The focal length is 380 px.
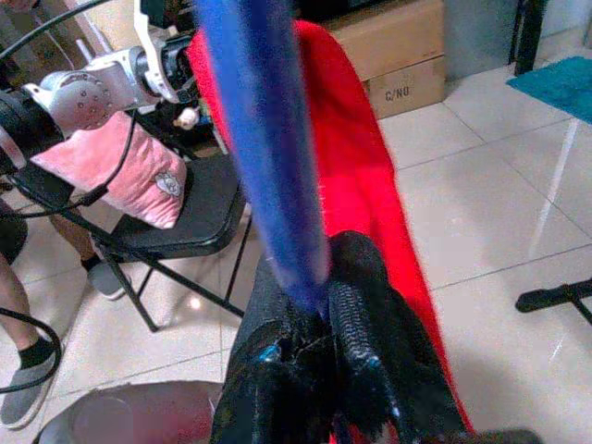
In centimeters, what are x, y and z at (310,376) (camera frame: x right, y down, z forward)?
(0.2, 2.6, 6.1)

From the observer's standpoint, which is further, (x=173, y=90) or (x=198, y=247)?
(x=198, y=247)

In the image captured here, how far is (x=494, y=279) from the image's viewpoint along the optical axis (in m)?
1.01

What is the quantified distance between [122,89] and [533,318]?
1.01m

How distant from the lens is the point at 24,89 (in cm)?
33.4

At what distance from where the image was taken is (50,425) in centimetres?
30.2

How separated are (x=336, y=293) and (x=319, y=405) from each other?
0.061ft

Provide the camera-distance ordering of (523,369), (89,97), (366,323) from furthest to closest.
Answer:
(523,369) → (89,97) → (366,323)

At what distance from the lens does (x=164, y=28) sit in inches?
14.34

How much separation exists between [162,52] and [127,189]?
2.287 feet

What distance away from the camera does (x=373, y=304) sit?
0.07 metres

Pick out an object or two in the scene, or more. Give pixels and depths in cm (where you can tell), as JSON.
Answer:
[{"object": "folding chair", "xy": [186, 223], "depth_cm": 99.1}, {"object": "blue hanger", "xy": [264, 139]}]

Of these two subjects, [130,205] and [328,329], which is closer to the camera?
[328,329]

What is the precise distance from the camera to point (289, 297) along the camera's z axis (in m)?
0.07

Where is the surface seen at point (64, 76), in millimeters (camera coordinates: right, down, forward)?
(-212, -129, 343)

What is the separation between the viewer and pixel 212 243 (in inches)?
36.45

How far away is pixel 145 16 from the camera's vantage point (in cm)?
34.3
